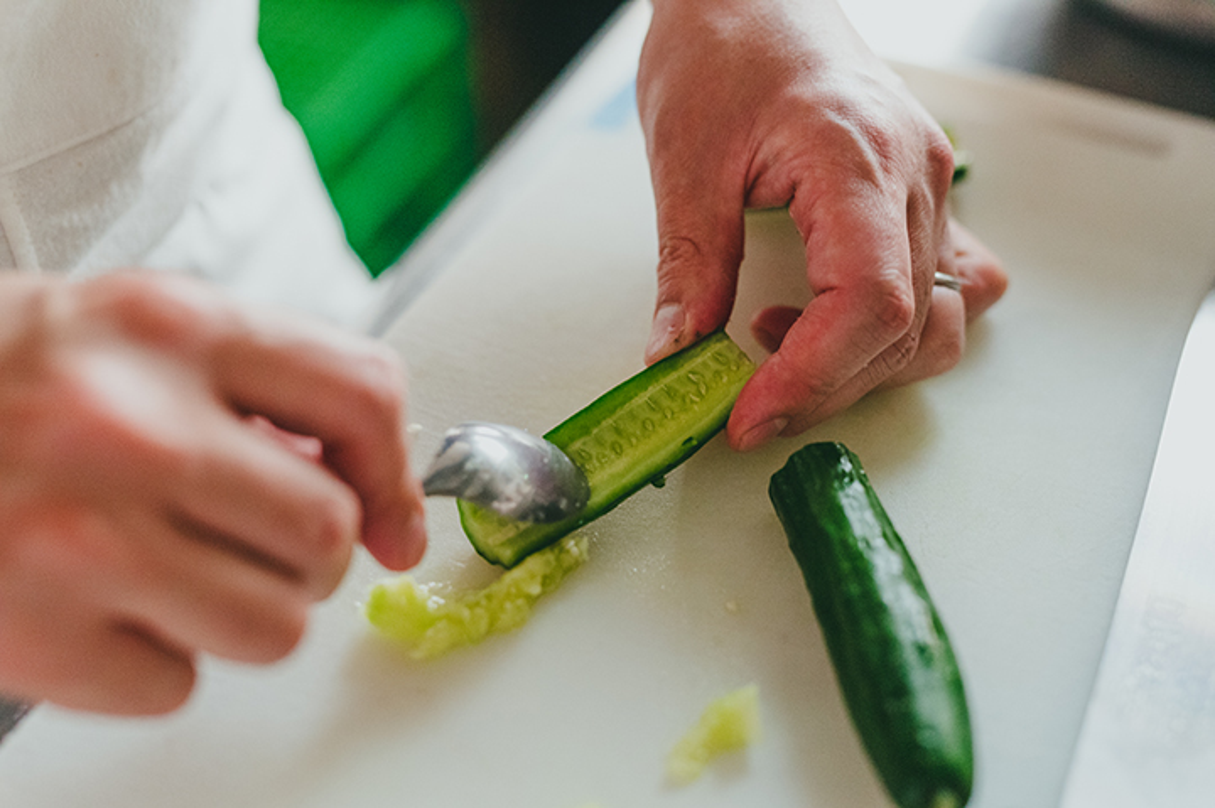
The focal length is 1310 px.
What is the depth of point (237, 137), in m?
0.54
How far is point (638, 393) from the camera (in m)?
0.44
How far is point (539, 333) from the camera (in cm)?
49.9
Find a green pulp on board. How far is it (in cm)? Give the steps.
Location: (469, 608)
Edges: (380, 631), (584, 560)
Size in pixels = sqrt((584 - 380)^2 + (631 - 560)^2) = 216 px
Real size: about 6.8 cm
Distance = focal length * real size / size in pixels = 1310 * 6.8 / 216 = 41.2 cm
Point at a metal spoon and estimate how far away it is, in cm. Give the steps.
Location: (507, 473)
Edges: (436, 456), (589, 495)
Size in pixels = sqrt((589 - 436)^2 + (495 - 456)^2) = 158 px
Real size: about 4.7 cm
Distance = focal length * real size / size in pixels = 1310 * 4.7 / 158 = 39.0 cm
